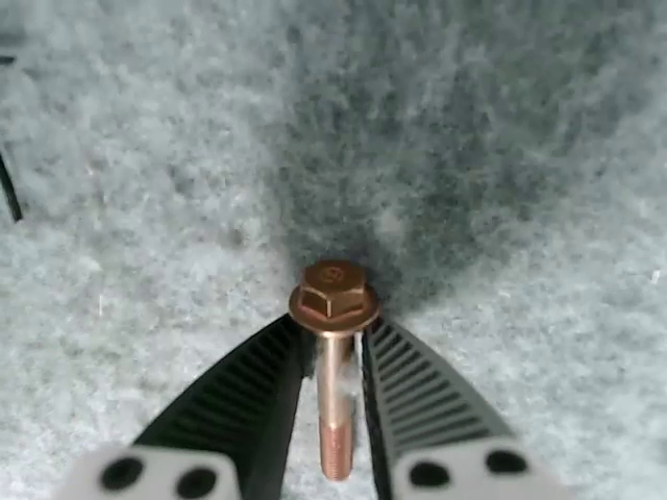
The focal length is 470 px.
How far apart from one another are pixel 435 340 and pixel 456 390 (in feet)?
0.098

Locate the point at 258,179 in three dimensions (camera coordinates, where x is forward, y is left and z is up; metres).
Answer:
(0.103, 0.016, 0.016)

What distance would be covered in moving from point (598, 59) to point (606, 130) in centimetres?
1.4

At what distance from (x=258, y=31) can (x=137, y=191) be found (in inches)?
1.75

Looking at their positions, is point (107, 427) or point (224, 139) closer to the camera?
point (224, 139)

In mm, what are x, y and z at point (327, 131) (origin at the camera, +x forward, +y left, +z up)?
(97, 1, 25)

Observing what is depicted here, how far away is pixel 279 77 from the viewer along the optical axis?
93 mm

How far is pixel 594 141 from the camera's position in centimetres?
9.3

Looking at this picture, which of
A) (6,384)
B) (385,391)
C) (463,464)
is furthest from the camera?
(6,384)

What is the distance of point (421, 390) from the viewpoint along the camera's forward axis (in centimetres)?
9.5

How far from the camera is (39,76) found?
96mm

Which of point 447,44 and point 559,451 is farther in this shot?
point 559,451

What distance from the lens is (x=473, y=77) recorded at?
0.090 meters

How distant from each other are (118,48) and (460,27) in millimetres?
65

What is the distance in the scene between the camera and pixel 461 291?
0.376 ft

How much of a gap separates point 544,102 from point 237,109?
60 millimetres

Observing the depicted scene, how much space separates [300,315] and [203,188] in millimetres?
36

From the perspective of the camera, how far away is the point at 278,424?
10.0 cm

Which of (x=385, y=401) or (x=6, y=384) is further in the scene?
(x=6, y=384)

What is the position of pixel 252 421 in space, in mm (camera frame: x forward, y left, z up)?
(91, 16, -33)

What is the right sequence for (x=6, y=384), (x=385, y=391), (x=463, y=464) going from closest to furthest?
(x=463, y=464)
(x=385, y=391)
(x=6, y=384)

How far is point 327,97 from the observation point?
94 millimetres

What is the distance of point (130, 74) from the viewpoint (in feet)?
0.310
